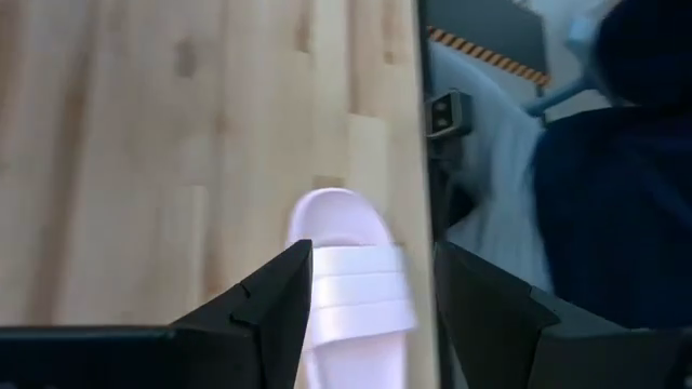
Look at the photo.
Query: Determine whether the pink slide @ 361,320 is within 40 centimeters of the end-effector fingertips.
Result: Yes.
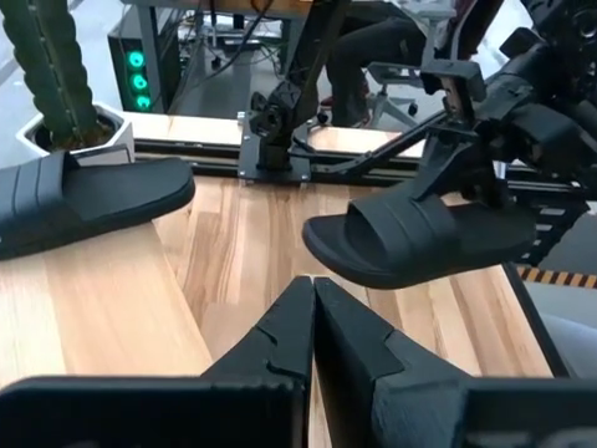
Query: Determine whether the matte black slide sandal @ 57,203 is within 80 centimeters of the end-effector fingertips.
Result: Yes.
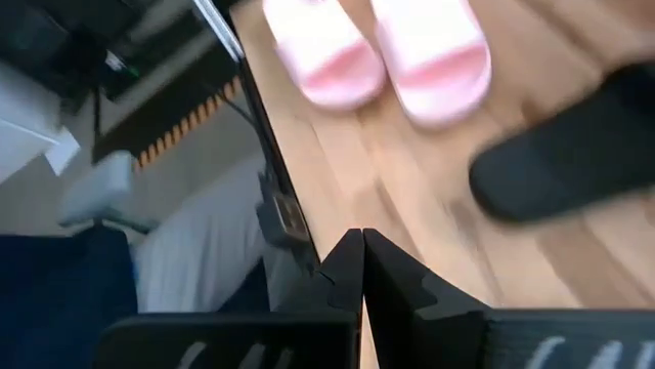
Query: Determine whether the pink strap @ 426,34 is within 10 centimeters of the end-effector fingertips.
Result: No.
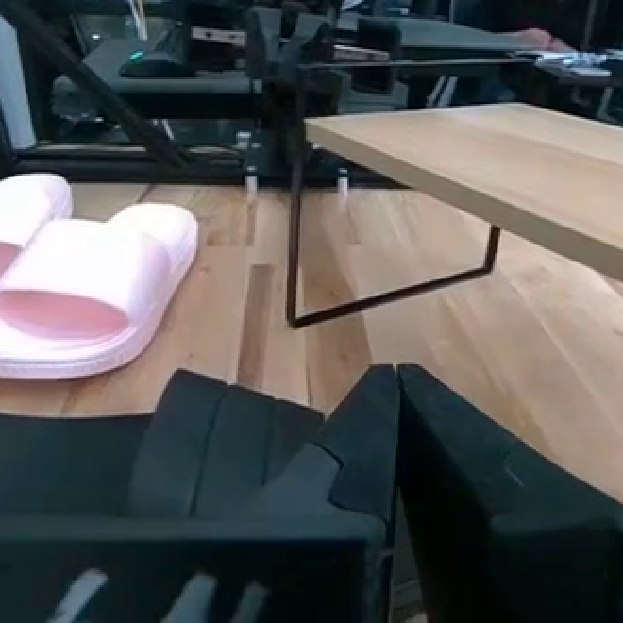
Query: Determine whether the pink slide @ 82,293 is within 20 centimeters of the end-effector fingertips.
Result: No.
